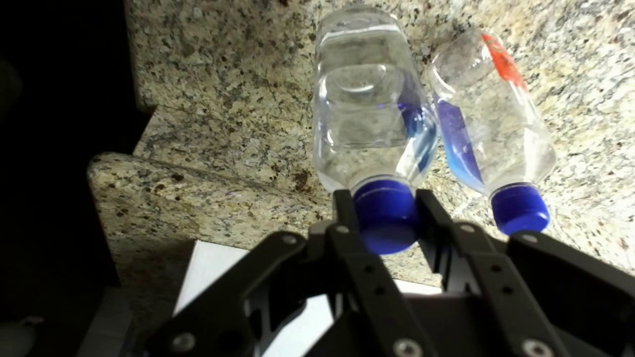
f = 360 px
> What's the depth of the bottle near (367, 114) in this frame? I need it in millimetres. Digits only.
192
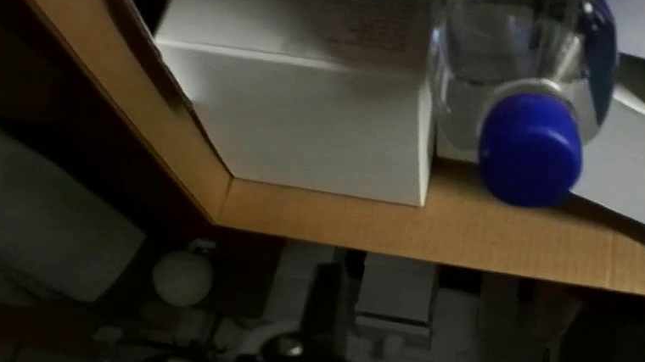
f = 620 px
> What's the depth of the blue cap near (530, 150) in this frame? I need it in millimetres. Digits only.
171
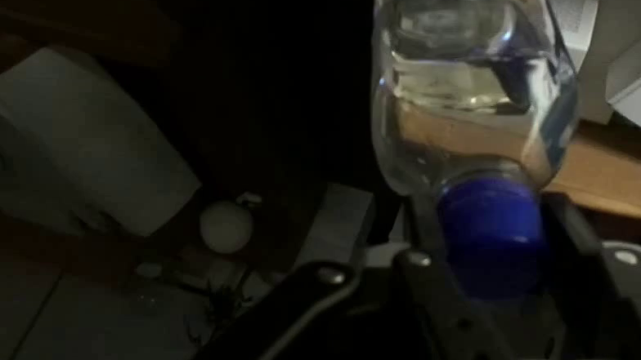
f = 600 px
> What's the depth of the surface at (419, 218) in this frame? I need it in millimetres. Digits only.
149
